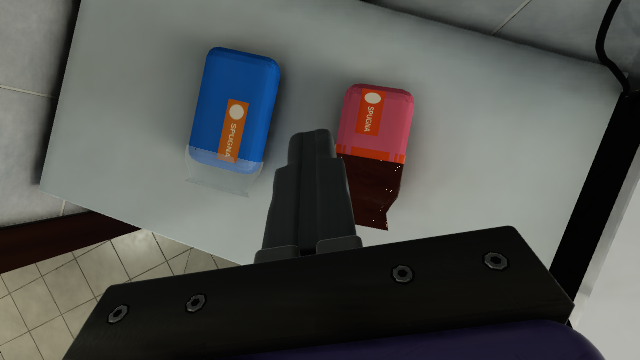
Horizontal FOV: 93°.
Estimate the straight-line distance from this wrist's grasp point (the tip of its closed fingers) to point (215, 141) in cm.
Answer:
25.9

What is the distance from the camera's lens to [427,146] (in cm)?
38.6

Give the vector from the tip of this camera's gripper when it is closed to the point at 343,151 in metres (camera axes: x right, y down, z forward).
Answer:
(0.029, -0.020, 0.196)

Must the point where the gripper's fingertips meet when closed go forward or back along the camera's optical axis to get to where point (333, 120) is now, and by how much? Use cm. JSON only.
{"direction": "forward", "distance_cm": 24.5}

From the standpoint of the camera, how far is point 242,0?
0.403 meters

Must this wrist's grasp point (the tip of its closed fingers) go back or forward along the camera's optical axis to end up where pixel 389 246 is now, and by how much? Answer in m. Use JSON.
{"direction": "back", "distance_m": 0.087}

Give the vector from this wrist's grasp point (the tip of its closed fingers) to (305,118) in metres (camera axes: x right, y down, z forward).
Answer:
(-0.017, -0.069, 0.250)

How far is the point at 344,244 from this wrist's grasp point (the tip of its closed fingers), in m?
0.079

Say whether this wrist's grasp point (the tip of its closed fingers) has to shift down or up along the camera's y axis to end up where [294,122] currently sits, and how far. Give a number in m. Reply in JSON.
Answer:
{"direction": "up", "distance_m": 0.064}

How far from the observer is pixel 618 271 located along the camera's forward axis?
1.150ft

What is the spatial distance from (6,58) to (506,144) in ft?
2.109

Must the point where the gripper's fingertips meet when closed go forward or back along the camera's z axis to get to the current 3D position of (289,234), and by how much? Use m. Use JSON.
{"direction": "back", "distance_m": 0.065}

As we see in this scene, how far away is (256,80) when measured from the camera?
0.365m

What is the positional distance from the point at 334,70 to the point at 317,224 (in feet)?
1.123

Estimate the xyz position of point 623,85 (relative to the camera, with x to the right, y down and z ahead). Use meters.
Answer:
(0.338, -0.105, 0.337)

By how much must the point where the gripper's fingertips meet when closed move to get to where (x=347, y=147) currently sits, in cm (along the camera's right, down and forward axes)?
(3.4, -2.5, 19.5)

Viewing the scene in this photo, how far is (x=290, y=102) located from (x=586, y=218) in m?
0.436

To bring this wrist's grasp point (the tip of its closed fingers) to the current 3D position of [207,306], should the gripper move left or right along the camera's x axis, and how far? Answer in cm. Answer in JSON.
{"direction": "left", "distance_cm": 2.1}

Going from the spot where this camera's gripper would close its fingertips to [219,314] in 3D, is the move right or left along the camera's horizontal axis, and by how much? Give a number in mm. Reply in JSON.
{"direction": "left", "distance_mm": 18}

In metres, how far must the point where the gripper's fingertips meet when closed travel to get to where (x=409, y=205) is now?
0.272
